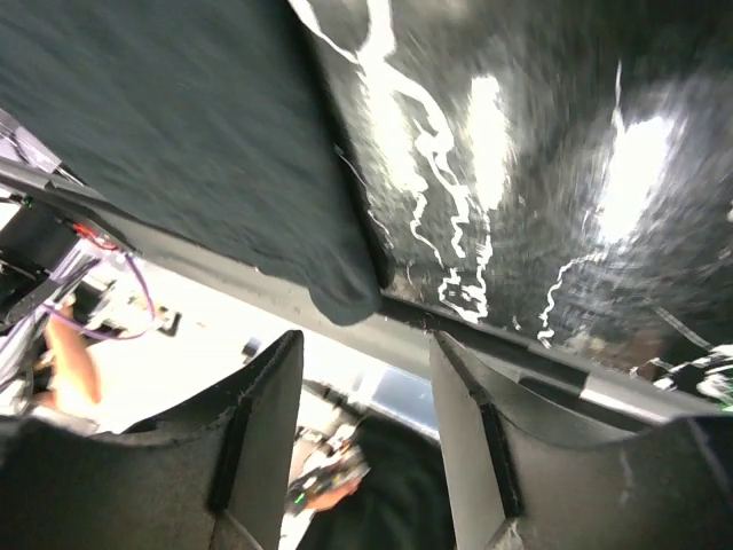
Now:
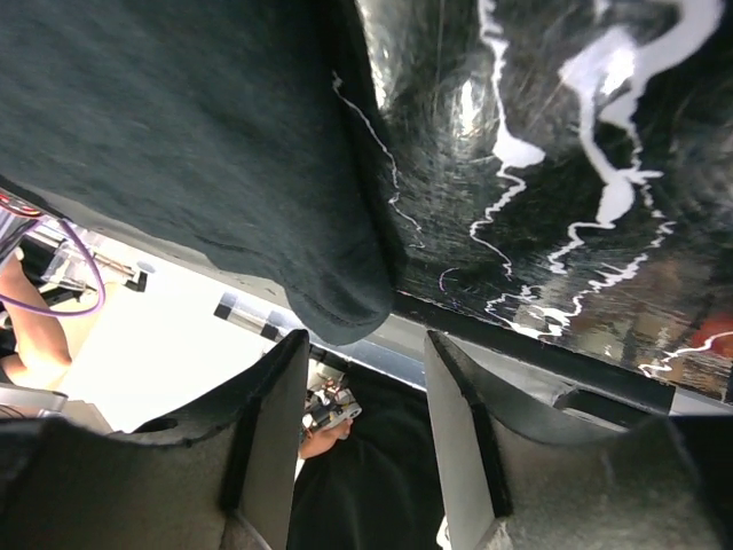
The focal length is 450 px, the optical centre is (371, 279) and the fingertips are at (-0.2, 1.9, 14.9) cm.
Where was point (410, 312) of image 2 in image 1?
[396, 312]
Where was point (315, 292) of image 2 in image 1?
[328, 284]
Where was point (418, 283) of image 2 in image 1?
[397, 279]
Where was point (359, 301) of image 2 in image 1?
[356, 286]
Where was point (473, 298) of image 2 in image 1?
[430, 287]
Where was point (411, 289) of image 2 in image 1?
[394, 286]
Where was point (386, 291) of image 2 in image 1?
[371, 278]
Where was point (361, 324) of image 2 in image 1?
[357, 306]
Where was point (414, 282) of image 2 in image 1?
[394, 279]
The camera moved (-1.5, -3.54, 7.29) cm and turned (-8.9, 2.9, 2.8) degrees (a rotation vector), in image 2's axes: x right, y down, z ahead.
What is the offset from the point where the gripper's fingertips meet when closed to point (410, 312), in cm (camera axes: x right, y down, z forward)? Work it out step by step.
Same point in image 1: (396, 312)
Lens distortion: small
With the camera's turn undone = (396, 312) rotated by (8.9, -2.9, -2.8) degrees = (373, 241)
Shift in y = 241 - 312 = -71 px
Pixels from centre = 241 - 279 = -38 px
Depth = (focal length * move down - pixels from centre * move ahead) / shift = (450 * (-3.54) - (-38) * 7.29) / (-71) = (-1593 - (-277.02)) / (-71) = -1315.98 / (-71) = 18.5 cm
Right of the camera = (x - centre x) * depth / focal length = (410 - 371) * 18.5 / 450 = 1.6 cm
Down from the camera = (y - centre y) * depth / focal length = (312 - 279) * 18.5 / 450 = 1.4 cm
From the fingertips = (right, down, depth) - fingertips = (1.6, 1.4, 18.5) - (-0.2, 1.9, 14.9) = (1.8, -0.5, 3.6) cm
Between the fingers? no
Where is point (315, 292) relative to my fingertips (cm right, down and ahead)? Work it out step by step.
Same point in image 1: (328, 284)
Lens distortion: small
With the camera's turn undone = (328, 284) rotated by (8.9, -2.9, -2.8) degrees = (303, 216)
Shift in y = 216 - 292 = -76 px
Pixels from centre = 216 - 279 = -63 px
Depth = (focal length * move down - pixels from centre * move ahead) / shift = (450 * (-3.54) - (-63) * 7.29) / (-76) = (-1593 - (-459.27)) / (-76) = -1133.73 / (-76) = 14.9 cm
Right of the camera = (x - centre x) * depth / focal length = (315 - 371) * 14.9 / 450 = -1.9 cm
Down from the camera = (y - centre y) * depth / focal length = (292 - 279) * 14.9 / 450 = 0.4 cm
From the fingertips = (right, down, depth) - fingertips = (-1.9, 0.4, 14.9) - (-0.2, 1.9, 14.9) = (-1.7, -1.5, 0.0) cm
Between the fingers? maybe
